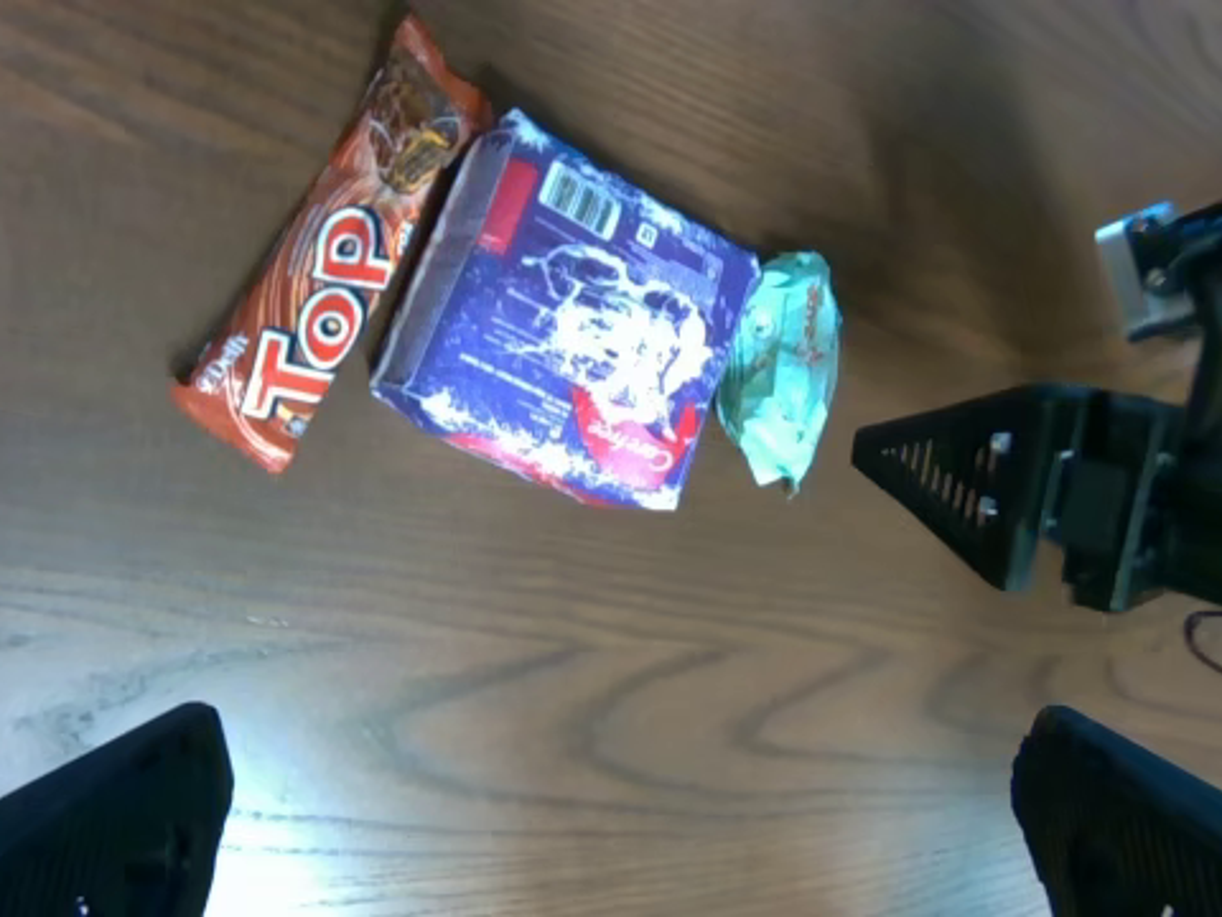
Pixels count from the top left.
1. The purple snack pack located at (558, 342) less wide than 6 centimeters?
no
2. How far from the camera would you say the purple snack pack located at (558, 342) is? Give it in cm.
31.6
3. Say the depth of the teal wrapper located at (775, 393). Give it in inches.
15.0
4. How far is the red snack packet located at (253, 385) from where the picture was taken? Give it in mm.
301
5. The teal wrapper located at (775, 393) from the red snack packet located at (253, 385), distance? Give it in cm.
22.1
